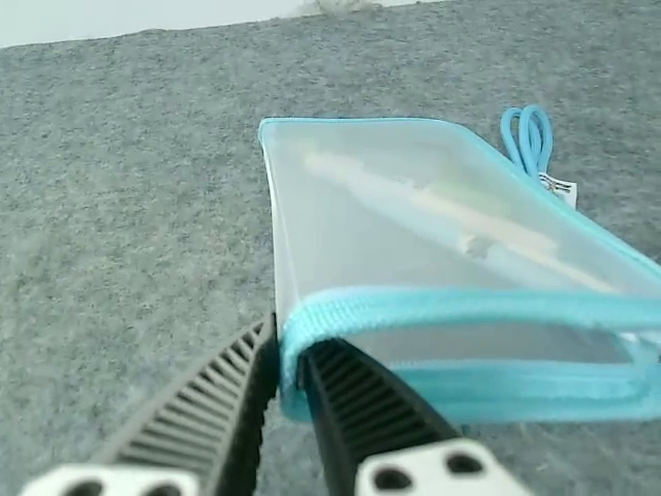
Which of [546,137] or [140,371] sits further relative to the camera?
[546,137]

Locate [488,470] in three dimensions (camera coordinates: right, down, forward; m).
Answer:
(0.025, 0.034, 0.073)

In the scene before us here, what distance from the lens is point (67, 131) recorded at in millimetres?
316

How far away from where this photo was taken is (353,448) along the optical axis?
0.270ft

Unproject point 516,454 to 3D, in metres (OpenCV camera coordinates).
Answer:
(0.070, 0.075, 0.173)

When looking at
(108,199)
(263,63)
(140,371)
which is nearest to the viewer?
(140,371)

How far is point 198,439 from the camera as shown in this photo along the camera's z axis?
83 mm

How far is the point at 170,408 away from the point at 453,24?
1.217 feet

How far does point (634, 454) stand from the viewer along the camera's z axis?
0.171 m

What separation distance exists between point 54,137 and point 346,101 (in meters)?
0.198

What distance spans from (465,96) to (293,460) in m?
0.252

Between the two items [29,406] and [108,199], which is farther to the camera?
[108,199]

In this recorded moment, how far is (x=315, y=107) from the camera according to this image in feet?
1.038

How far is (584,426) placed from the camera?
0.176 meters

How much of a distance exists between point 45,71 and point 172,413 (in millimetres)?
371

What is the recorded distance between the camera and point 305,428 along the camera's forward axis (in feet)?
0.601

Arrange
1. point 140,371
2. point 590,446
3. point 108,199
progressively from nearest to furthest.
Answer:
1. point 590,446
2. point 140,371
3. point 108,199

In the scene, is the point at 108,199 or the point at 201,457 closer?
the point at 201,457

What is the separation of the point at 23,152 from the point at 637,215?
0.370 metres

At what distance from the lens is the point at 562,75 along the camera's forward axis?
0.321m

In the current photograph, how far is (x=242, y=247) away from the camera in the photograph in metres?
0.250

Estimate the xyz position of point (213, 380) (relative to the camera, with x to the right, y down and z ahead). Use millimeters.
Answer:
(-24, 27, 97)

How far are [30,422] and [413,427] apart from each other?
0.627 feet
